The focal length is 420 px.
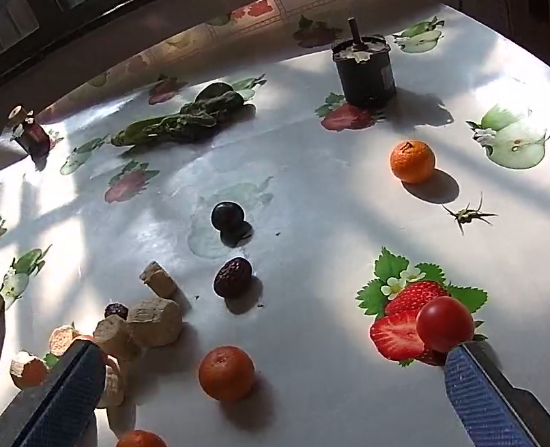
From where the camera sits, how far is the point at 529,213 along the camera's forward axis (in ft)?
0.819

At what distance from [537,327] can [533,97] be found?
0.211 metres

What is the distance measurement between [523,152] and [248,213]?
233 millimetres

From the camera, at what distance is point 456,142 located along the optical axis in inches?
13.03

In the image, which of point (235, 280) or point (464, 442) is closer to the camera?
point (464, 442)

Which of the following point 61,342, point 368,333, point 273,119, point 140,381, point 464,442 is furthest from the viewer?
point 273,119

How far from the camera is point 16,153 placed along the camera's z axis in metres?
0.717

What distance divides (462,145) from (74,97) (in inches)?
27.44

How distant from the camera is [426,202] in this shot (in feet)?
0.966

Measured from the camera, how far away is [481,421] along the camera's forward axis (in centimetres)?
8.3

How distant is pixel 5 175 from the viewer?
2.249 ft

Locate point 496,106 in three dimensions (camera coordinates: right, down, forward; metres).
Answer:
(0.202, -0.106, 0.334)

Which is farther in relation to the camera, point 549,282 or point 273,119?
point 273,119

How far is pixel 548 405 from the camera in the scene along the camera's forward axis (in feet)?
0.536

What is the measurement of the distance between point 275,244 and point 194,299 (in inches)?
2.88

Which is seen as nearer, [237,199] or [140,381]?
[140,381]

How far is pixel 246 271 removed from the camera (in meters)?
0.289

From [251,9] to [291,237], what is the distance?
0.469m

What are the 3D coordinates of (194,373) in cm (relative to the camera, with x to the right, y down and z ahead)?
(-5.2, 9.7, 25.5)

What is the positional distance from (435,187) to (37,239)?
443 millimetres

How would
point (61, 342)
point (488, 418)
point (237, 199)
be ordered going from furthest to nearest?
point (237, 199), point (61, 342), point (488, 418)

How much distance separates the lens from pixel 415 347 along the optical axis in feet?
0.716

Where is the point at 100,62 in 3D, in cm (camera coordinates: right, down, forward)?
(-58.6, -54.1, 124.8)
